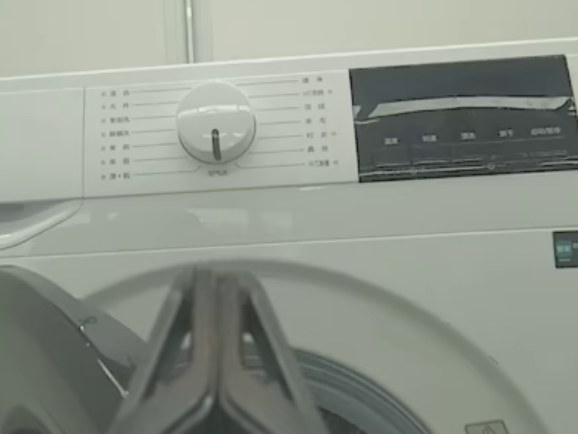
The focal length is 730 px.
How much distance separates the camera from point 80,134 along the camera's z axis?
0.432 metres

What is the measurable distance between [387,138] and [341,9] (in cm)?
58.1

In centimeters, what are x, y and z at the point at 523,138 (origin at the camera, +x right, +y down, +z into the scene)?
(14.2, -4.8, 46.3)

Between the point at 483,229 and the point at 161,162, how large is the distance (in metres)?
0.198

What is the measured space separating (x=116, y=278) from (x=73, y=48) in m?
0.632

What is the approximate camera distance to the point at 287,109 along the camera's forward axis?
0.457 metres

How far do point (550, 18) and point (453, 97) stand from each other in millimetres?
610

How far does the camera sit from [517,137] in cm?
46.3

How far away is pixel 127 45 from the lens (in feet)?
3.167

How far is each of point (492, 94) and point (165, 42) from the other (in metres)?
0.607

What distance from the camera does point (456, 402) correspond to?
46.7 cm

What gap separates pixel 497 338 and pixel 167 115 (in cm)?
24.2

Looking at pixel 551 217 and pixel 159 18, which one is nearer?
pixel 551 217

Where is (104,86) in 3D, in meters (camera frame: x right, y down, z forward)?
(-0.114, -0.081, 0.444)

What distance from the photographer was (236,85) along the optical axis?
17.90 inches

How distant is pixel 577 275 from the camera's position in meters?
0.464

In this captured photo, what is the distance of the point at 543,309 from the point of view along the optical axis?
462mm

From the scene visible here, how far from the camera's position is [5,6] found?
0.962m

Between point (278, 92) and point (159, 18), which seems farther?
point (159, 18)

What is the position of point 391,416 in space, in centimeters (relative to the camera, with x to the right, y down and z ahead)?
(6.3, 12.4, 46.5)
